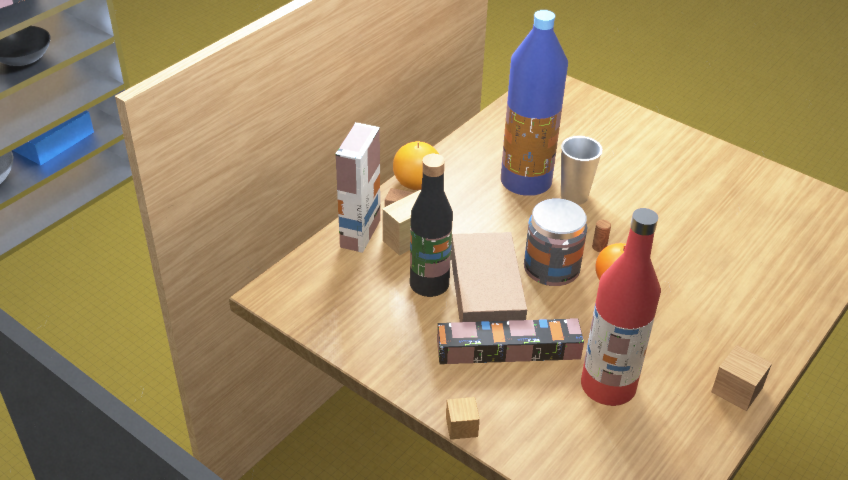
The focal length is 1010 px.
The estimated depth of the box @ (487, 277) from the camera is 146cm.
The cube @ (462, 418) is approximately 4cm in width.
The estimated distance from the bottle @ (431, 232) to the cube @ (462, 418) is 27cm.
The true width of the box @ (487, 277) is 10cm.
